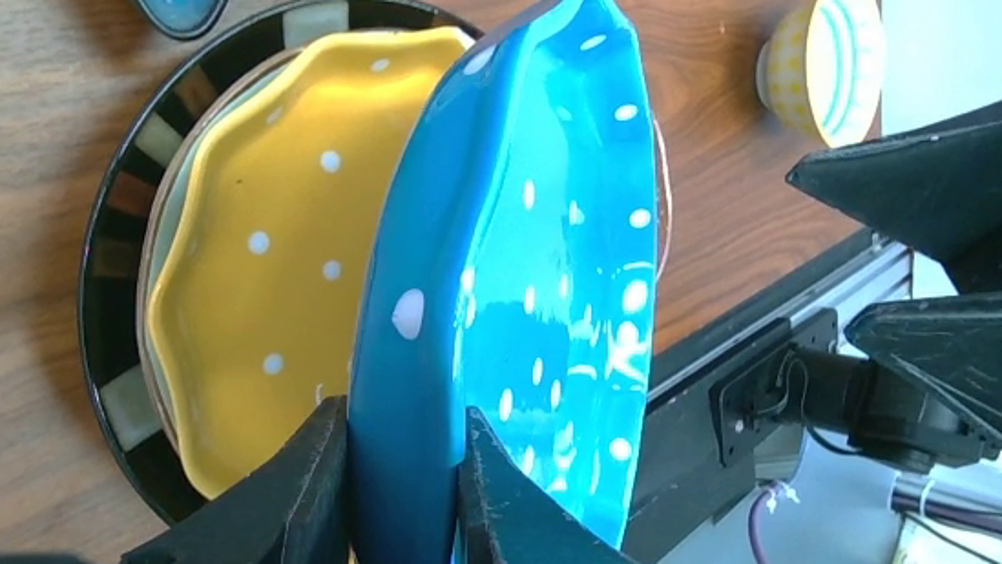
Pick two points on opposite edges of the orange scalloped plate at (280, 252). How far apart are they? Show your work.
Real size ~ 14.4 cm
Edge pixels: (186, 473), (345, 31)
Apparent size = sqrt((345 - 186)**2 + (473 - 31)**2) = 470 px
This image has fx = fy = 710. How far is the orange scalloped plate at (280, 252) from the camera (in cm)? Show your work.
Depth = focal length * real size / apparent size = 710 * 14.4 / 470 = 21.8 cm
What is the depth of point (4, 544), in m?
0.25
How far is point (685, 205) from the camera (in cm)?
49.1
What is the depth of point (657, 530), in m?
0.50
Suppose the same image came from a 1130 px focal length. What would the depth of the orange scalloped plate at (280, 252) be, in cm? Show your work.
Depth = focal length * real size / apparent size = 1130 * 14.4 / 470 = 34.6 cm
